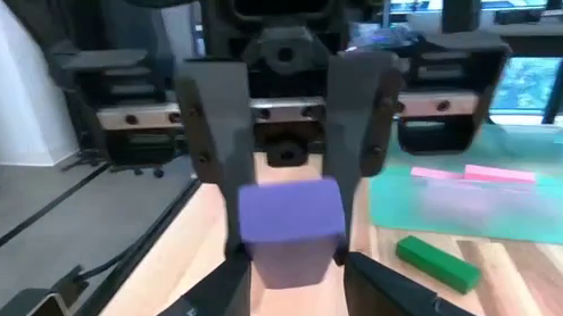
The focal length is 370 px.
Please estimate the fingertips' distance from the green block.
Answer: 26.7 cm
